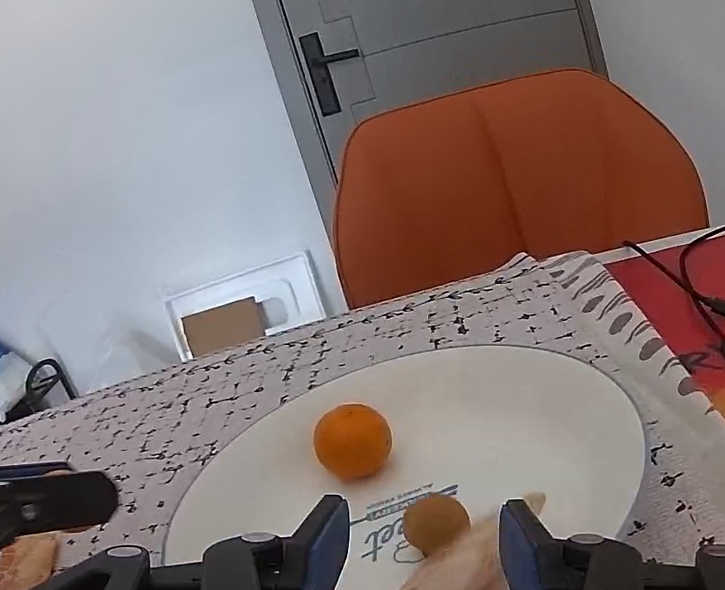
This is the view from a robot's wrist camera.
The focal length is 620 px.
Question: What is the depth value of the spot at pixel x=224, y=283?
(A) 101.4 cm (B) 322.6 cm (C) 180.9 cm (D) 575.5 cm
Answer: C

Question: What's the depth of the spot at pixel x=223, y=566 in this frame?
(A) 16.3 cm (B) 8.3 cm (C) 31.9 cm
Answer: B

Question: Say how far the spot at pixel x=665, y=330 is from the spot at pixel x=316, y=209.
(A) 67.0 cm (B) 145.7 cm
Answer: B

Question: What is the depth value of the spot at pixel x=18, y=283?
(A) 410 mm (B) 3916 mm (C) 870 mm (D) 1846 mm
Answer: D

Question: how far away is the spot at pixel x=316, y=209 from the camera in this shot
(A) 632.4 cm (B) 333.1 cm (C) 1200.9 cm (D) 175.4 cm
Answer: D

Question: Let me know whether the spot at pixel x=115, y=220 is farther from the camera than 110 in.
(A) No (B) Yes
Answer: A

